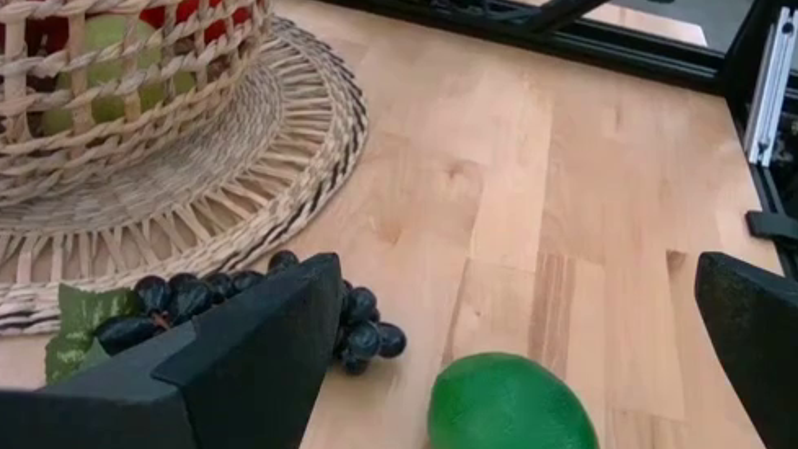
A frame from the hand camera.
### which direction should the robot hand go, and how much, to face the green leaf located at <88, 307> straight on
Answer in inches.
left by 7.1in; down by 2.9in

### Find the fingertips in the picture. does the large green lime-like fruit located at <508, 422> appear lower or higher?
lower

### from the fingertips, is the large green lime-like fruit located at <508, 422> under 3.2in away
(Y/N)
N

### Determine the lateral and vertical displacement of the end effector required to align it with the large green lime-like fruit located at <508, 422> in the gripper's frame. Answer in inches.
right by 0.3in; down by 4.3in

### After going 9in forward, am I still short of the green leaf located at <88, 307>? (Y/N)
N

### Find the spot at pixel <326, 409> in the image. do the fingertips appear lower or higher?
higher

